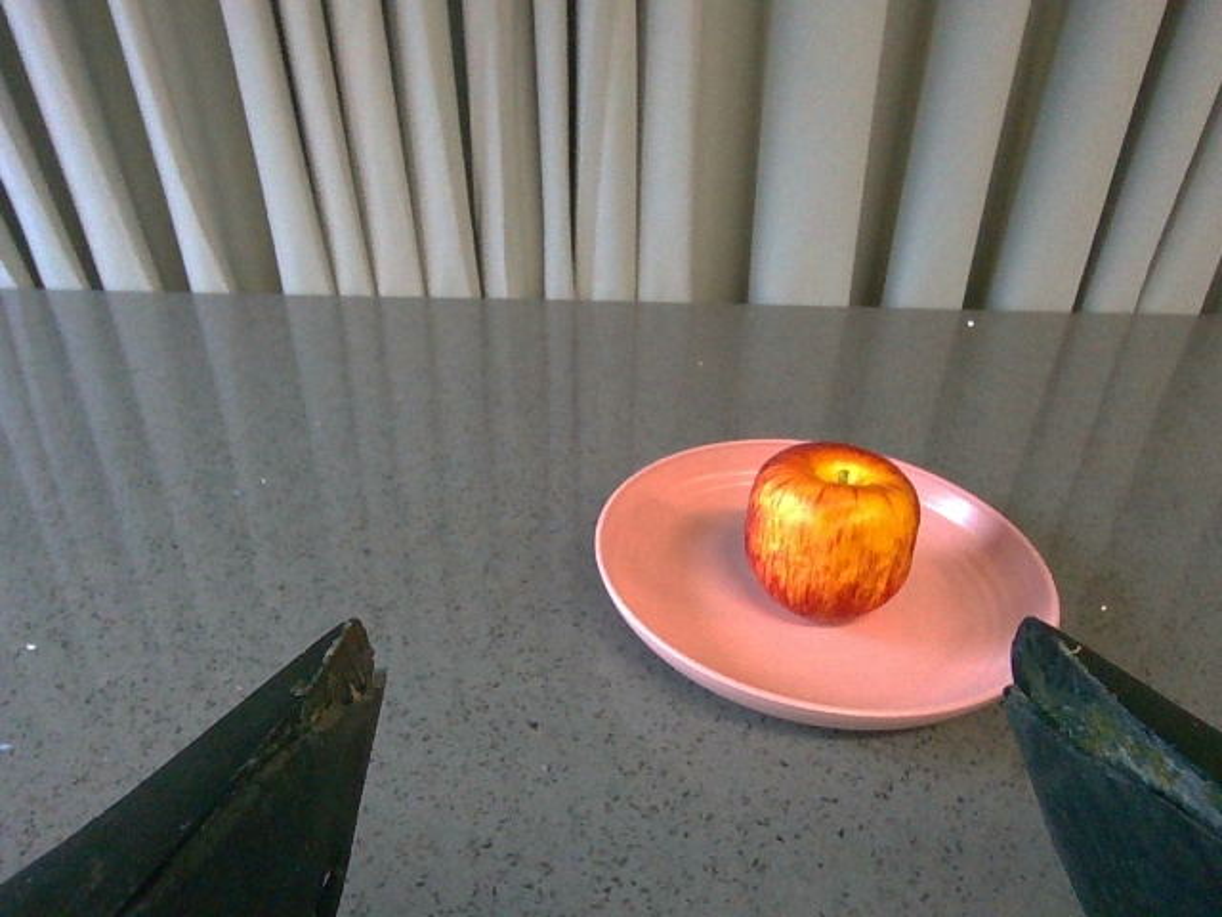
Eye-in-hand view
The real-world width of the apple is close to 7 cm.
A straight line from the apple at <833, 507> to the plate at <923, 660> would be 8 cm long.
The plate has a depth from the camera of 31 cm.
